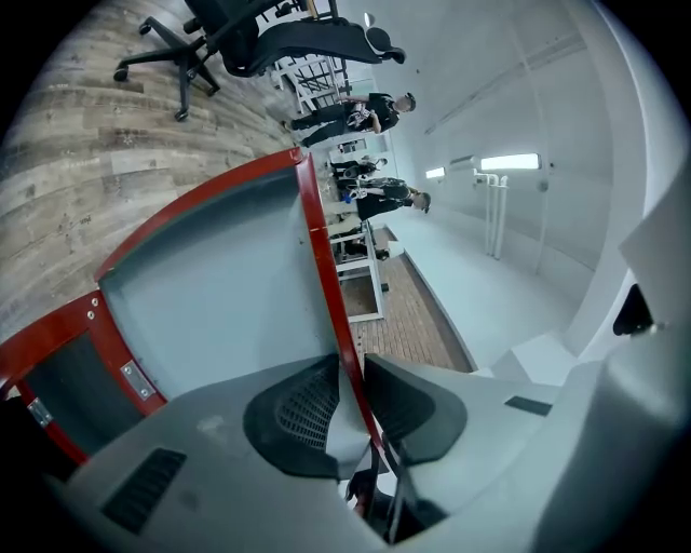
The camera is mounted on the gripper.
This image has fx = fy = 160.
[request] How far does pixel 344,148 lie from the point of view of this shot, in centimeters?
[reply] 581.3
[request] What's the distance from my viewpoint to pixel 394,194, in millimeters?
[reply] 1725
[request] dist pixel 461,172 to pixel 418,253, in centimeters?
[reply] 220.4
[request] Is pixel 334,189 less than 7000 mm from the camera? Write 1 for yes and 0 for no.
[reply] 1
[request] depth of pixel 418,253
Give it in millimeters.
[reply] 3018
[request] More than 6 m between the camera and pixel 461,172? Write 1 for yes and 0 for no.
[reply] 0
